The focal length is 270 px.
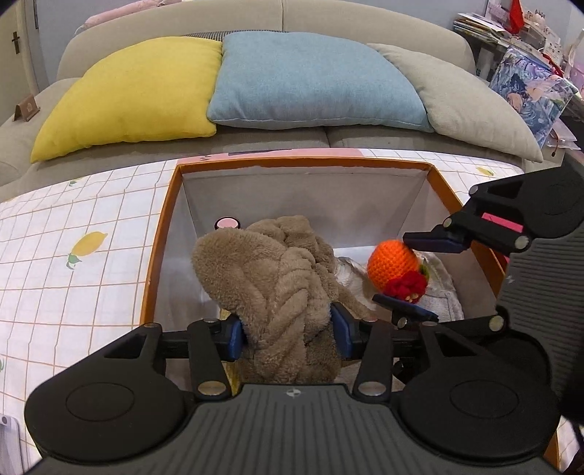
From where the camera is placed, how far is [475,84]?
529 mm

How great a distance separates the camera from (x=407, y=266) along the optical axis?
0.182 meters

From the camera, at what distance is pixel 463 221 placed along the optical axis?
0.133 meters

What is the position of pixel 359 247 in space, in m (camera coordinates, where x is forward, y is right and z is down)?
(0.287, 0.072, 0.003)

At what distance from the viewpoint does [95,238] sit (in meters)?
0.274

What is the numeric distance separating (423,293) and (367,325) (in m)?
0.097

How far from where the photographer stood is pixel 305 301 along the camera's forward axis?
0.127m

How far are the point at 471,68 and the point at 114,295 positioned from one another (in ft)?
5.257

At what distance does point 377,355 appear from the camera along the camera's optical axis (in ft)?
0.250

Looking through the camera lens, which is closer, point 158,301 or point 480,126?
point 158,301

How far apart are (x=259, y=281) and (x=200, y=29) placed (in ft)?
3.552

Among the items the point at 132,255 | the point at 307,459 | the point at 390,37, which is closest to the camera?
the point at 307,459

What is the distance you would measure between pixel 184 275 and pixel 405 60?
0.690 meters

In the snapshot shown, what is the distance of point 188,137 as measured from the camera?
1.306 feet

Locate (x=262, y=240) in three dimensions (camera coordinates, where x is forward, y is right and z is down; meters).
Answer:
(0.141, -0.016, -0.002)

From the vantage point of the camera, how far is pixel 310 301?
5.25 inches

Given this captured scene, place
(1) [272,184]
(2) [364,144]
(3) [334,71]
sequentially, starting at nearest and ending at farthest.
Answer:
(1) [272,184] < (3) [334,71] < (2) [364,144]

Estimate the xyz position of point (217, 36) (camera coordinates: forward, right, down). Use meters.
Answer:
(0.610, -0.224, -0.614)

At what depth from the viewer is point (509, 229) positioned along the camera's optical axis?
10.1cm

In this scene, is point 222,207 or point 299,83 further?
point 299,83

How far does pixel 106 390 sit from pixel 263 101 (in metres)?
0.428

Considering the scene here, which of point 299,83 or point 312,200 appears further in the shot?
point 299,83

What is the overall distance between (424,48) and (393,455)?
1.370m
